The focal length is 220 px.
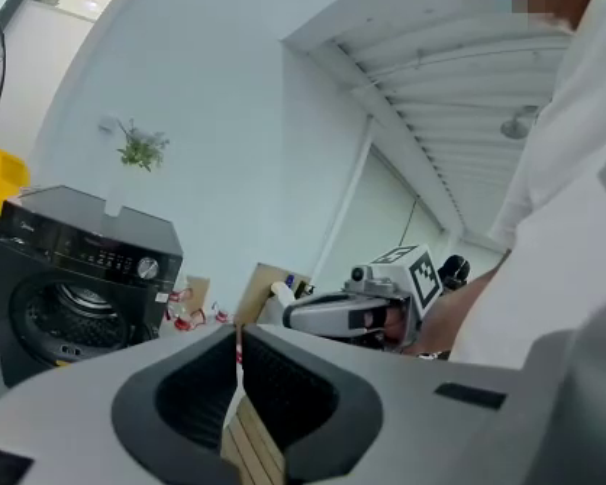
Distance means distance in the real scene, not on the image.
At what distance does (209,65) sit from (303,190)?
1104mm

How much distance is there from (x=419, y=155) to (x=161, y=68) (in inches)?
107.11

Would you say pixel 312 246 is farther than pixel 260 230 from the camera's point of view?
Yes

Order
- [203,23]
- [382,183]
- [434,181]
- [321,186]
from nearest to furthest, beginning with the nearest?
1. [203,23]
2. [321,186]
3. [382,183]
4. [434,181]

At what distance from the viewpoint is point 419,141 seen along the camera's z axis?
2363mm

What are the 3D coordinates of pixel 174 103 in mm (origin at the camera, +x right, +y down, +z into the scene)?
(-698, -812, 964)

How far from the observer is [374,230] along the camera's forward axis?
101.05 inches

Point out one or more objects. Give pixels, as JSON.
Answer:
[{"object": "machine", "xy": [81, 287]}]

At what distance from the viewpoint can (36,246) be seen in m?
0.317

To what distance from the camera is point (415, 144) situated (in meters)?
2.329

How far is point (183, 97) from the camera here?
98.2 cm

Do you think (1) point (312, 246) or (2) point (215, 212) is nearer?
(2) point (215, 212)

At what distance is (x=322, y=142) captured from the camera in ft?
5.521

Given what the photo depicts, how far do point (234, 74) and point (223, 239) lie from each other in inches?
43.48

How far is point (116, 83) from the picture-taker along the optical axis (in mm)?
732

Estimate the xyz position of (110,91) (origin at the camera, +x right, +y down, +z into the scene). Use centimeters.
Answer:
(-100.2, -84.1, 73.0)

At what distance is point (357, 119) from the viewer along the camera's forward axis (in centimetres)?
187.9

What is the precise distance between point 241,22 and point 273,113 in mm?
695
